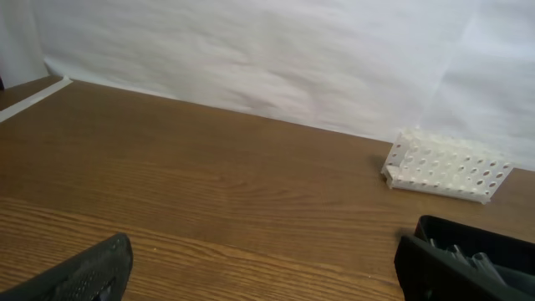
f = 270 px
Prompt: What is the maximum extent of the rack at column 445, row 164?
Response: around 18.8 cm

